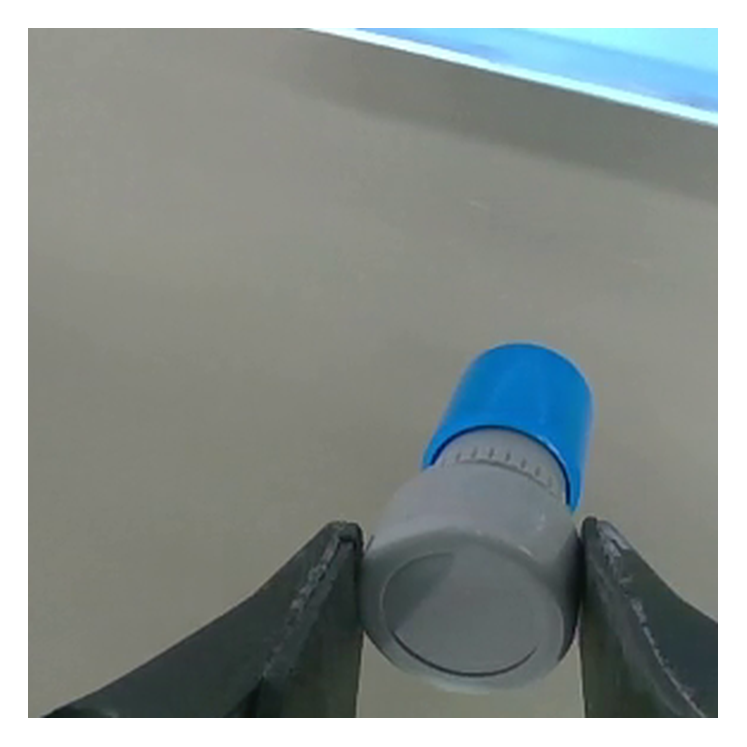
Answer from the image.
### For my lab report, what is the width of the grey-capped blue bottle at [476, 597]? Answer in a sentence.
The span of the grey-capped blue bottle at [476, 597] from edge to edge is 28 mm.

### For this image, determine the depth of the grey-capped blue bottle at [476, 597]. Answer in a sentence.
The depth of the grey-capped blue bottle at [476, 597] is 130 mm.

